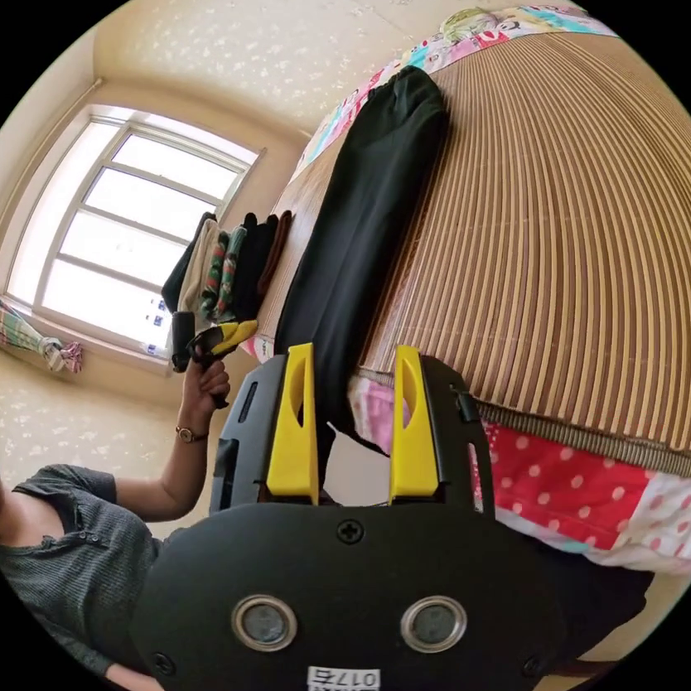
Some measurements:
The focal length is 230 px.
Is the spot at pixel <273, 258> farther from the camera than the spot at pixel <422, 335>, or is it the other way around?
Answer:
the spot at pixel <273, 258>
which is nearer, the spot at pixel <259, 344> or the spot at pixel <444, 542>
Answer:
the spot at pixel <444, 542>
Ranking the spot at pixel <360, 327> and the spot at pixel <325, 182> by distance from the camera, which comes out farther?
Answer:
the spot at pixel <325, 182>
